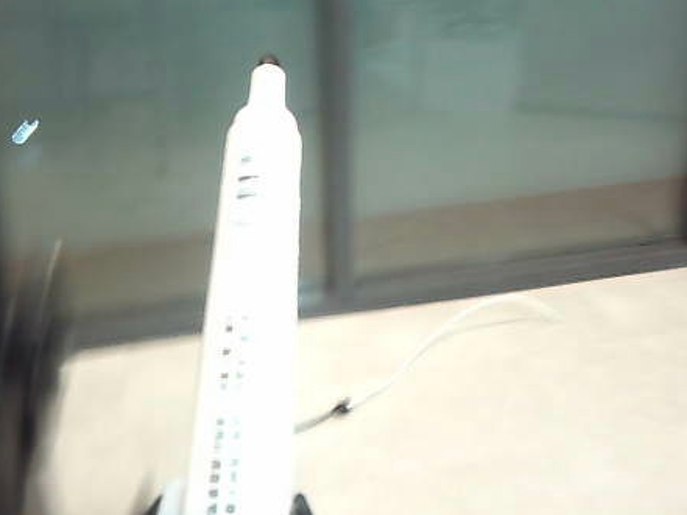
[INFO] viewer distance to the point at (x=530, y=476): 1.35 meters
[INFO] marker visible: true
